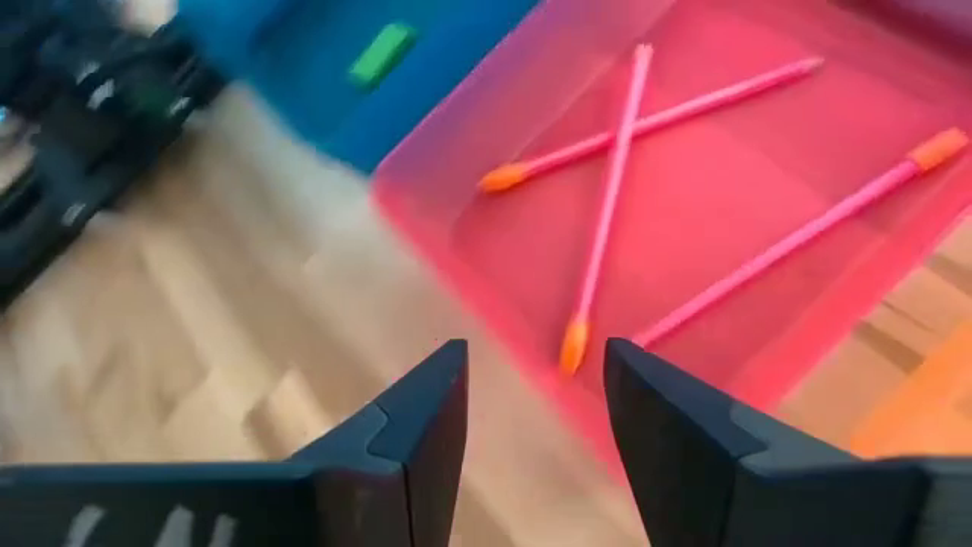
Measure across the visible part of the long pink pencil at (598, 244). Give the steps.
Physical size ~ 18.2 cm
Edge pixels: (567, 372), (648, 46)
Size in the image = sqrt((648 - 567)**2 + (372 - 46)**2) = 336 px
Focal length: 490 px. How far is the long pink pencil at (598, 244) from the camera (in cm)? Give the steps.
Depth = focal length * physical size / size in the image = 490 * 18.2 / 336 = 26.5 cm
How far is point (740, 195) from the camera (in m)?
0.248
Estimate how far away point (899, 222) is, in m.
0.224
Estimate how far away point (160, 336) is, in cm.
33.1
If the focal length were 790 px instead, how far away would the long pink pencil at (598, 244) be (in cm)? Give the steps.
Depth = focal length * physical size / size in the image = 790 * 18.2 / 336 = 42.8 cm
